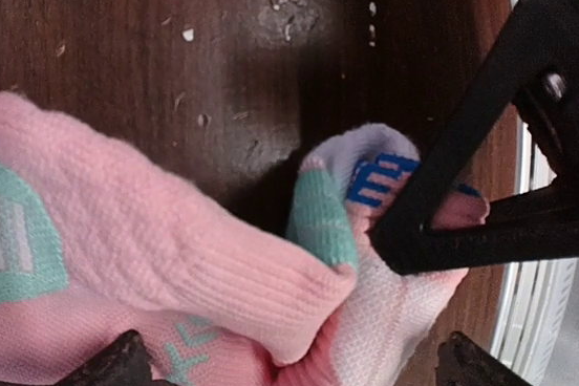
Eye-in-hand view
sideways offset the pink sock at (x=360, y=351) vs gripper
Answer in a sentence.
The side offset from the fingertips to the pink sock at (x=360, y=351) works out to 0.018 metres right.
